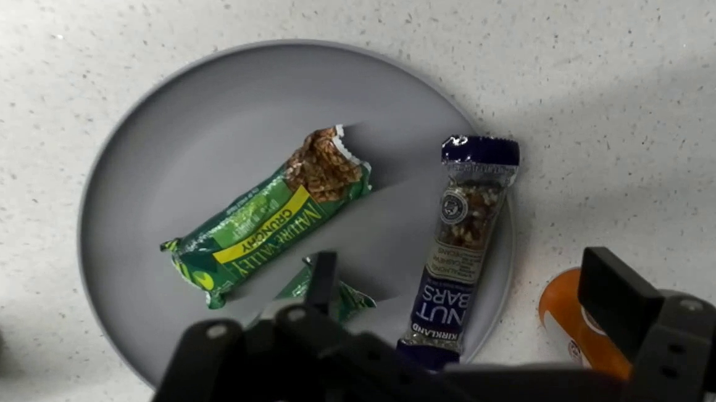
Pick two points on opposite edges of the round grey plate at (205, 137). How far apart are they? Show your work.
Real size ≈ 21.7 cm
Edge pixels: (80, 237), (442, 173)
Size in pixels = √((442 - 80)² + (237 - 173)²) = 368 px
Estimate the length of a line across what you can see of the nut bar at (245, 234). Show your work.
Real size ≈ 12.6 cm
Edge pixels: (185, 279), (352, 156)
Size in pixels = √((352 - 185)² + (279 - 156)²) = 207 px
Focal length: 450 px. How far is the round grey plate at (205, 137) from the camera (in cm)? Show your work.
Depth = focal length · real size / size in pixels = 450 · 21.7 / 368 = 26.5 cm
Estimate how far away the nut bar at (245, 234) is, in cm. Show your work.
Depth = focal length · real size / size in pixels = 450 · 12.6 / 207 = 27.4 cm
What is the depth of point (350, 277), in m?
0.30
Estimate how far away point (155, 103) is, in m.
0.24
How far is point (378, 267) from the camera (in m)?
0.30
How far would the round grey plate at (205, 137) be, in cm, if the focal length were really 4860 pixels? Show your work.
Depth = focal length · real size / size in pixels = 4860 · 21.7 / 368 = 286.6 cm
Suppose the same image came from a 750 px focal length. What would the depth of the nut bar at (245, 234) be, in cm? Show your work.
Depth = focal length · real size / size in pixels = 750 · 12.6 / 207 = 45.7 cm
